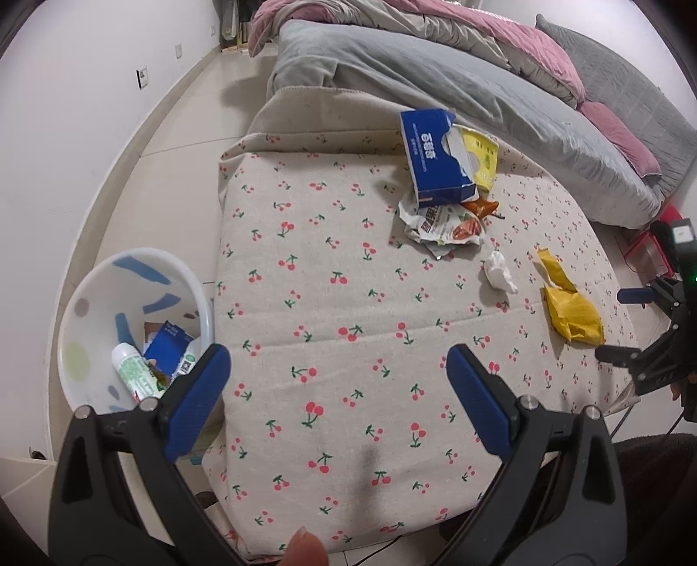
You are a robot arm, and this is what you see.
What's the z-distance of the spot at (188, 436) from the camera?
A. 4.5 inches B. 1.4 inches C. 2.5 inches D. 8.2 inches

C

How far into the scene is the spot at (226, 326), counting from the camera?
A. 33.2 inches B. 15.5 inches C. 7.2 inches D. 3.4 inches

C

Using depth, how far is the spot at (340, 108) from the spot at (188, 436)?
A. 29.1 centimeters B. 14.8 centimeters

A

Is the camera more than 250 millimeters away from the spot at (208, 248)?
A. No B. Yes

B

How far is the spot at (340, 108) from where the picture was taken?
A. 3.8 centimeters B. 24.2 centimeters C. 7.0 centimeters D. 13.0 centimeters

B

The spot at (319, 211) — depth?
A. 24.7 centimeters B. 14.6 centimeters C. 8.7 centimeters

A

